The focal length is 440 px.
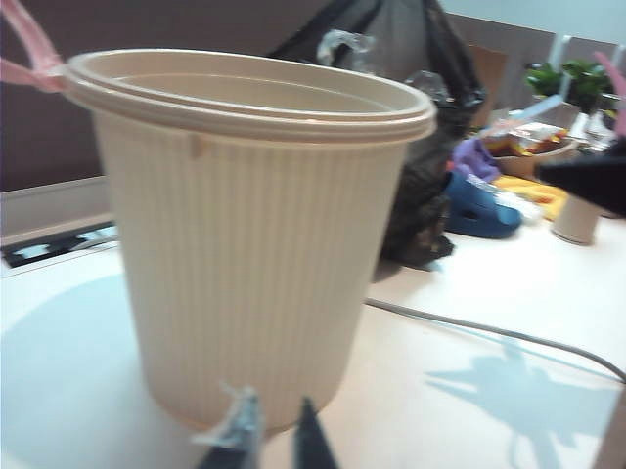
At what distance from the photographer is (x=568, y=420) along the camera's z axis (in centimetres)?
40.7

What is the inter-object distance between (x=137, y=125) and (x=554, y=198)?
0.86 meters

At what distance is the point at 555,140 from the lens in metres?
0.95

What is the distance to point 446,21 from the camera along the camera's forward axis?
0.53 meters

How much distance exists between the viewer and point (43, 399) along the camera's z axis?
1.179 ft

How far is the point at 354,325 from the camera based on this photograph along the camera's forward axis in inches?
14.61

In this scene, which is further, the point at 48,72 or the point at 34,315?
the point at 34,315

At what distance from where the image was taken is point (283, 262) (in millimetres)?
271

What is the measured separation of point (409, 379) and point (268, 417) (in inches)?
5.96

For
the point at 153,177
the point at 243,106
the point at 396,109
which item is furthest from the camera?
the point at 396,109

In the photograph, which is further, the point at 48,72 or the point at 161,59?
the point at 161,59

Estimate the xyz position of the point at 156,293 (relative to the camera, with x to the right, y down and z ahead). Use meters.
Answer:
(-0.111, 0.039, 0.298)

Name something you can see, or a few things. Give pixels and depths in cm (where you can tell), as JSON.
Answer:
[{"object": "grey cable", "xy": [491, 330]}, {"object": "blue slipper", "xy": [484, 205], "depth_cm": 76.6}, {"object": "white cup", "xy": [576, 220], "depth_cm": 77.7}, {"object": "can", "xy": [254, 225], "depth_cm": 25.1}, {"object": "thin pink ring lid", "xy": [117, 102]}]

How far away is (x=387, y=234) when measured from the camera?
61.4 cm

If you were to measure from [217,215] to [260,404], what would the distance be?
16.5 centimetres

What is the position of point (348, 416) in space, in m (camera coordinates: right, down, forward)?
(0.023, 0.155, 0.380)

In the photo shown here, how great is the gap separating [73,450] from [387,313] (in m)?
0.34

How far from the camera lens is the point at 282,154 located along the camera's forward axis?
0.23m
